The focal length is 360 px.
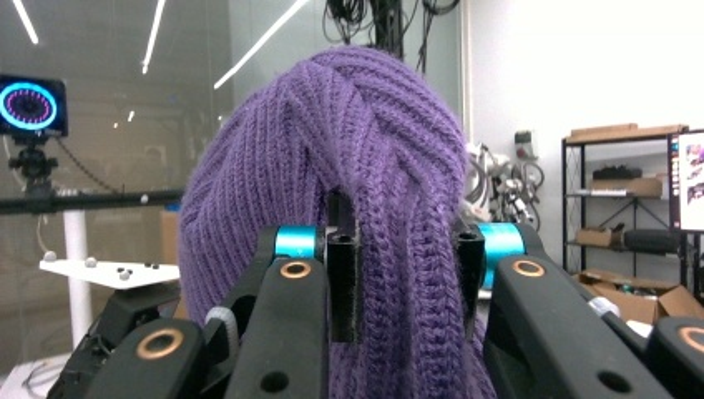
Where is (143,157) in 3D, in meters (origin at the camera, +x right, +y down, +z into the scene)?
(-1.344, -0.268, 2.312)

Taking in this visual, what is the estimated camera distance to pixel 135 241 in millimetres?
2423

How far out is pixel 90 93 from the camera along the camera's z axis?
2.15 meters

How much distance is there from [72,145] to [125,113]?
34.6 cm

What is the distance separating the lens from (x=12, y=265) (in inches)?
79.59

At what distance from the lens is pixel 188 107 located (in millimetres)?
2439

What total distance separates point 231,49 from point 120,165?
109.1cm

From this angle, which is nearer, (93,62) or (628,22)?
(93,62)

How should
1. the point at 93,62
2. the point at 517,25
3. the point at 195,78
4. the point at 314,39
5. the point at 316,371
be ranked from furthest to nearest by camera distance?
the point at 517,25, the point at 314,39, the point at 195,78, the point at 93,62, the point at 316,371

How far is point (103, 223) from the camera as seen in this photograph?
2.32 m

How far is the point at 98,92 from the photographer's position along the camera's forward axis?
2170mm

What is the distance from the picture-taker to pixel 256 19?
2642 mm

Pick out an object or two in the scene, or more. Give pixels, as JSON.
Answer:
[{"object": "beanie", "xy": [364, 167]}]

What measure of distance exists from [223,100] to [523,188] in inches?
97.02

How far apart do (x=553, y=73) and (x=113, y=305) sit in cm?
364.4

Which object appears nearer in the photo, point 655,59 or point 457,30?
point 655,59

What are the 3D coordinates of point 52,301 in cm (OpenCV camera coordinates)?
(-175.9, 60.4, 209.8)

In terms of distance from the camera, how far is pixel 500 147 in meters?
3.52
